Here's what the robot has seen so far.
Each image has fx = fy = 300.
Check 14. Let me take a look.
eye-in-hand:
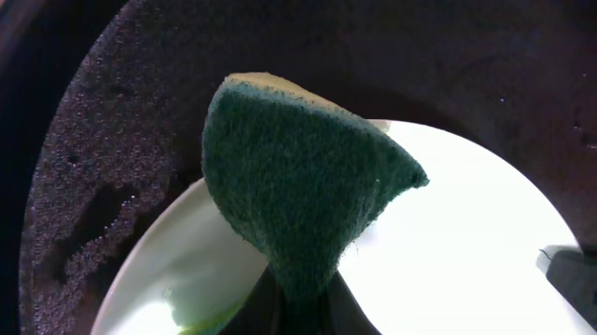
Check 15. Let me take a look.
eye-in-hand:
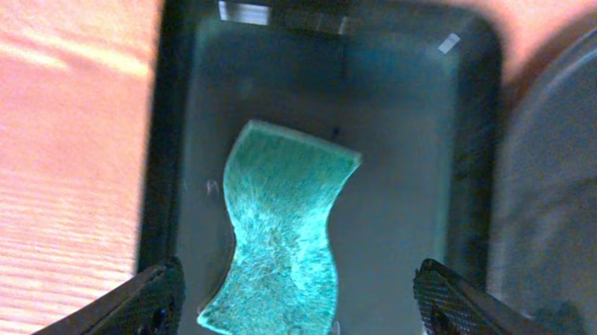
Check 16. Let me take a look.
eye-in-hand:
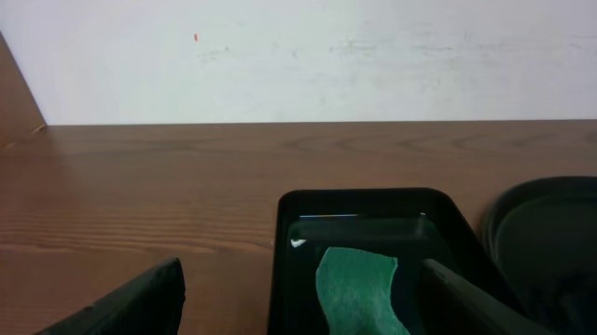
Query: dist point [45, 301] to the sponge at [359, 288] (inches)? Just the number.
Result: 11.1
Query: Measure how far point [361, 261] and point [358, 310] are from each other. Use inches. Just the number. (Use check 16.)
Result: 1.8
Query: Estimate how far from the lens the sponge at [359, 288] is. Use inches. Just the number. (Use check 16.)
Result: 9.6
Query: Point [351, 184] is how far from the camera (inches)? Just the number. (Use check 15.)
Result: 7.6
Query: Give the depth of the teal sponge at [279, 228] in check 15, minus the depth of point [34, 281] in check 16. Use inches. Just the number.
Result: -5.0
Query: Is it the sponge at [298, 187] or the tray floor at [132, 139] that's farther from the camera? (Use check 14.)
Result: tray floor
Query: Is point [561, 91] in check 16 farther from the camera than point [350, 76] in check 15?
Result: yes
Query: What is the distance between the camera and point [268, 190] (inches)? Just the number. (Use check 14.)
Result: 2.9
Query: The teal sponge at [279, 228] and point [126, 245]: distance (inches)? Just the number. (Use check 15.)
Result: 3.8
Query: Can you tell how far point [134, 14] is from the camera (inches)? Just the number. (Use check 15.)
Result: 7.2
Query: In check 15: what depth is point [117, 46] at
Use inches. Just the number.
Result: 7.2
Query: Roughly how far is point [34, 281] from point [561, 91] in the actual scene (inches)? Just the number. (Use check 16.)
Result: 33.0
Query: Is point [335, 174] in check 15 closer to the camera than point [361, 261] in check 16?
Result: yes
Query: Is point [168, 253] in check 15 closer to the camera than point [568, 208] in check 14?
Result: no
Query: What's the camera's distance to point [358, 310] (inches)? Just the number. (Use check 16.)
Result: 9.1
